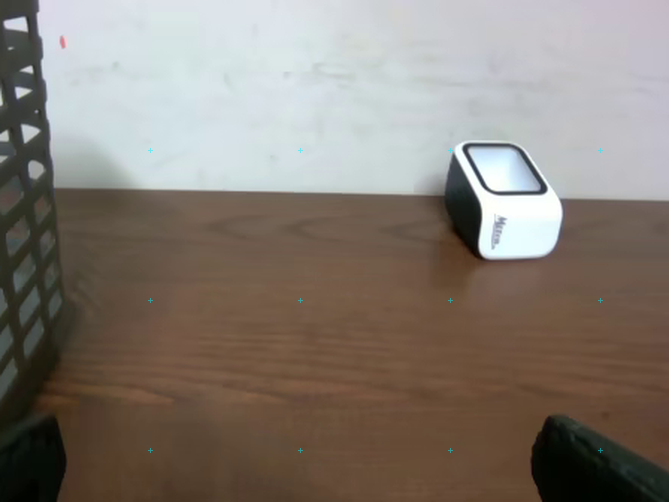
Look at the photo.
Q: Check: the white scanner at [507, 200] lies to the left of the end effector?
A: No.
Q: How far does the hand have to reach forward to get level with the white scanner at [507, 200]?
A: 37.2 cm.
